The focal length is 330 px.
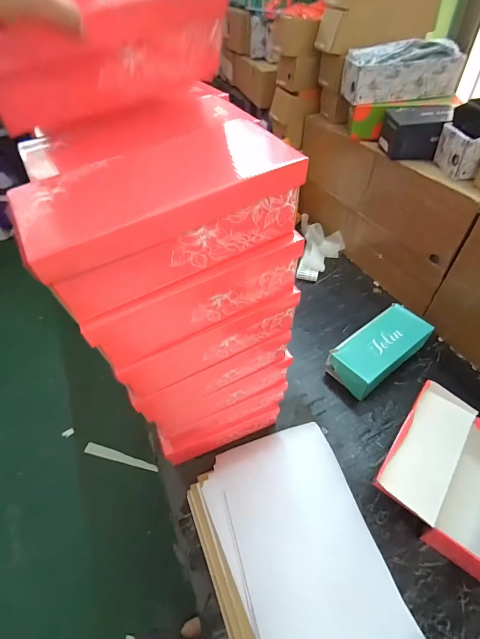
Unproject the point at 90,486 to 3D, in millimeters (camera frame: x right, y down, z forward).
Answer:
(-728, 815, 1586)

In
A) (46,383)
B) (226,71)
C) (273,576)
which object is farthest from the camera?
(46,383)

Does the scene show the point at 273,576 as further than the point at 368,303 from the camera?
No

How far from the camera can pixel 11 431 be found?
1753 millimetres

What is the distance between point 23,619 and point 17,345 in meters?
1.423

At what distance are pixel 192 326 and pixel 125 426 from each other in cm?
155.9

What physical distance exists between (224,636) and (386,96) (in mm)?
1363

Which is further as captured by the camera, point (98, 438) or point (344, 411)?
point (98, 438)

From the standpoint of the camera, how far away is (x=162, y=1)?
351 mm

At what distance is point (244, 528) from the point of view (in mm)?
678

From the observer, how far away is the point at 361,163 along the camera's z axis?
107.0 centimetres

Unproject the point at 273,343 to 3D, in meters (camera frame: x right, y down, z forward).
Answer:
(0.059, 0.043, 0.576)

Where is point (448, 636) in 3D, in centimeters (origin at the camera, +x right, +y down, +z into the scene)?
(37.7, 57.4, 58.9)

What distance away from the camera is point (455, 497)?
0.731 meters

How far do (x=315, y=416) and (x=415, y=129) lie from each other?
86.1 centimetres

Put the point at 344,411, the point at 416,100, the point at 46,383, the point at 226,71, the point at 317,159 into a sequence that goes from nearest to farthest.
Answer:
the point at 344,411 < the point at 416,100 < the point at 317,159 < the point at 226,71 < the point at 46,383

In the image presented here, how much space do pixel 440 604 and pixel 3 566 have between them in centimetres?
166.1

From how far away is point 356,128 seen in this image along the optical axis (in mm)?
1011

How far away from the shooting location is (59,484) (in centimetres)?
159.8

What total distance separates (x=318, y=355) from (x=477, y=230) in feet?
1.673

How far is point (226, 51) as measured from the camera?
1626mm

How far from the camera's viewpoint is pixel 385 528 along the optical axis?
27.60 inches
